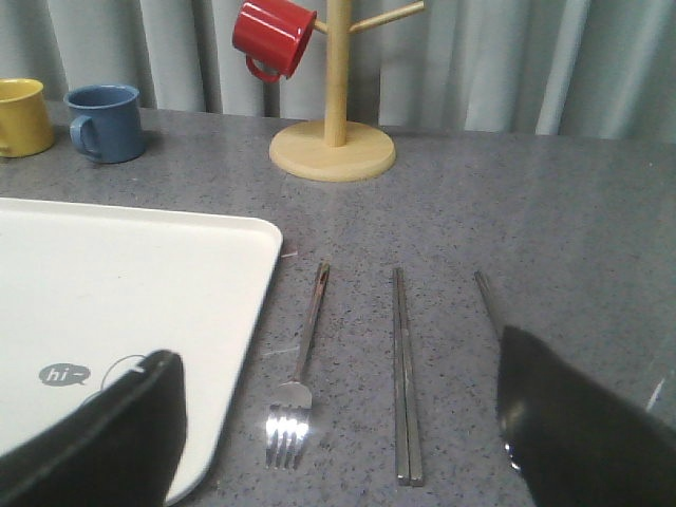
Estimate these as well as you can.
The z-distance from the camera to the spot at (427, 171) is 58.2 centimeters.
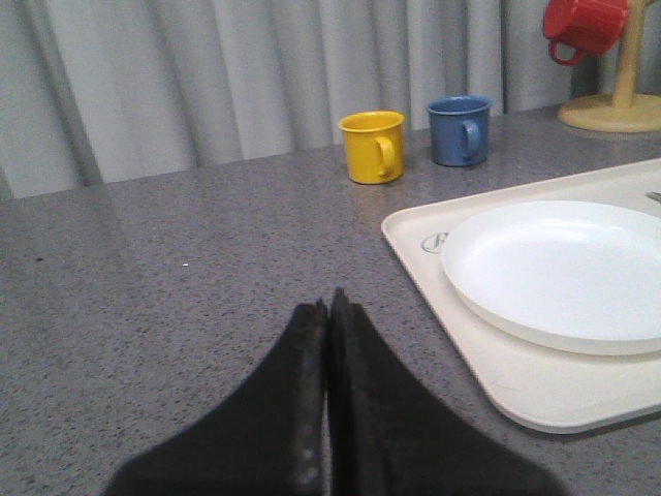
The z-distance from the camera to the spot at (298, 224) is 52.9 centimeters.
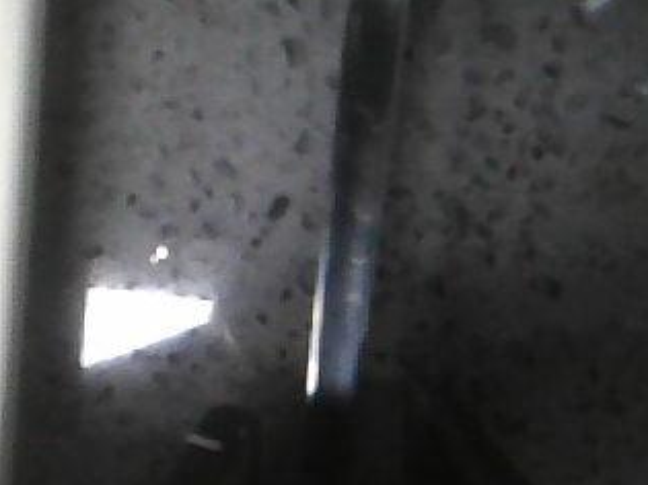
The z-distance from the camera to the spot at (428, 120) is 12.2 centimeters.
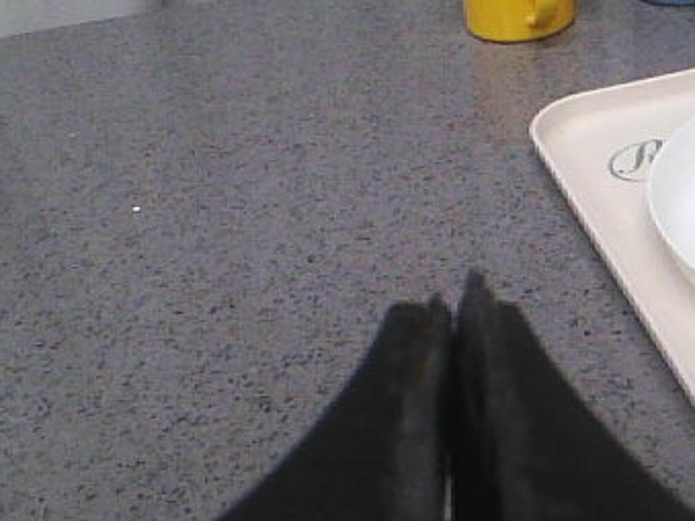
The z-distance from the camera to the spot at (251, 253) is 43.9 centimeters.
